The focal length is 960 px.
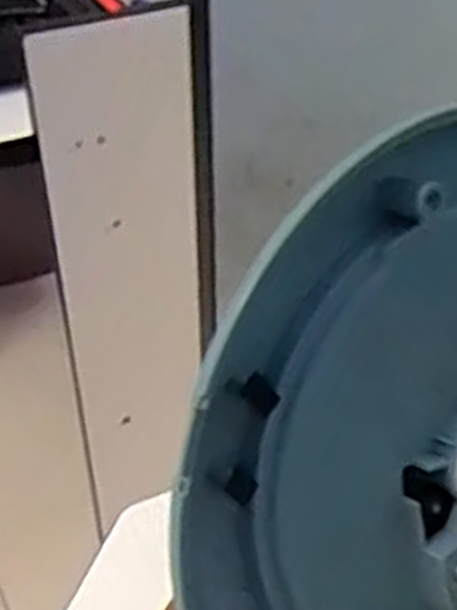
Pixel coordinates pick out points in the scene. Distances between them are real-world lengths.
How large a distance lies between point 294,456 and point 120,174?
0.582 metres

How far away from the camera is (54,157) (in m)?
0.793

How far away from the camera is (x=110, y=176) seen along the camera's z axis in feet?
2.757

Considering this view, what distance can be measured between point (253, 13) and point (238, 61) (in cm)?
1.8

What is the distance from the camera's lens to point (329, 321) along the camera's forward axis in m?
0.294

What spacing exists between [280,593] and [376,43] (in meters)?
0.221

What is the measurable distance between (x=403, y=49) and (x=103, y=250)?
52.3 cm

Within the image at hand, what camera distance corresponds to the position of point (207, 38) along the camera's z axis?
1.153 ft

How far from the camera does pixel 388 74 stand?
401 mm

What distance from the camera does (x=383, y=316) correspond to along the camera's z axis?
30.7 cm

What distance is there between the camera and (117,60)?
785 mm

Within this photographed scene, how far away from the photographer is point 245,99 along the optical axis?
375 millimetres

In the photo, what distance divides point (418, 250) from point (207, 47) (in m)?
0.113

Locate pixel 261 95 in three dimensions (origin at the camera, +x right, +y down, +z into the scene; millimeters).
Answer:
(13, -82, 377)

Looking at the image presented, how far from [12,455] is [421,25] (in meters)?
1.549

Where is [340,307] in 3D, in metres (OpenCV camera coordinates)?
(0.035, 0.001, 0.296)

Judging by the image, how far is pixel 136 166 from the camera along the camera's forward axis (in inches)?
33.53

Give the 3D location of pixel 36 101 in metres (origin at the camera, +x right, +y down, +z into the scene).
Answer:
(-0.148, -0.157, 0.748)
